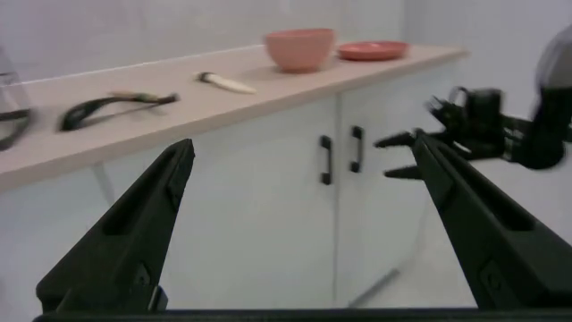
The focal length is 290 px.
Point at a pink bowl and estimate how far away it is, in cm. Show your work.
Pixel: (298, 48)
Endpoints: (268, 52), (330, 49)
Size in the image = sqrt((330 - 268)^2 + (52 - 49)^2) = 62 px
Actual size ≈ 12.7 cm
Distance = focal length * actual size / size in the image = 290 * 12.7 / 62 = 59.4 cm
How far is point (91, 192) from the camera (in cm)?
36.6
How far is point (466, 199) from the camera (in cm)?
9.2
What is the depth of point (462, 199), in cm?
9.4
